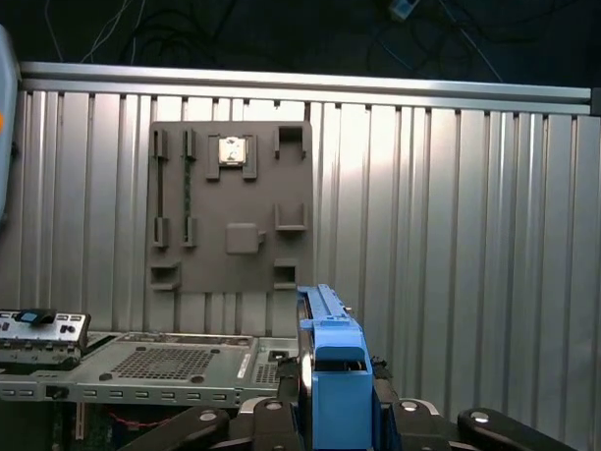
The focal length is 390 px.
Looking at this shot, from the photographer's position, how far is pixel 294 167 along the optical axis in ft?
1.639

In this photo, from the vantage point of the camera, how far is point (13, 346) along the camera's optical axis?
0.371 metres

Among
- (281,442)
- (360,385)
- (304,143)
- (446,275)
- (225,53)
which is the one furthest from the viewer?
(225,53)

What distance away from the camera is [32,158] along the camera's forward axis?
49.8 cm

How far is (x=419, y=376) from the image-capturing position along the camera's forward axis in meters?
0.503

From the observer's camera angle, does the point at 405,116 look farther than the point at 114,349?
Yes

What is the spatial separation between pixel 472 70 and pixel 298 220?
1174 mm

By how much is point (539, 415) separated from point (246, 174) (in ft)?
1.640

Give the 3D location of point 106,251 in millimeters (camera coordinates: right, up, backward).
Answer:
(-249, -33, -498)

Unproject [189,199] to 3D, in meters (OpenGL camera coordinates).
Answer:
(-0.139, 0.032, -0.487)

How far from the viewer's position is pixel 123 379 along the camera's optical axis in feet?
1.106

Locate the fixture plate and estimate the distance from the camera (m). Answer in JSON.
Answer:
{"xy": [231, 205], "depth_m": 0.496}

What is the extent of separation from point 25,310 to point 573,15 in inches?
70.11

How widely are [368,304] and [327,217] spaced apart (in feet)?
0.409

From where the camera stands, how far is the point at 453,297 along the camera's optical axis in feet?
1.663

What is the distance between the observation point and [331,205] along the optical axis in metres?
0.507

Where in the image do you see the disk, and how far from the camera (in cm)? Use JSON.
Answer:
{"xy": [333, 366], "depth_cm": 13.5}

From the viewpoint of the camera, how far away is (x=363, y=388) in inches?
5.08

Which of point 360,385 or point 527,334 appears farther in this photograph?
point 527,334
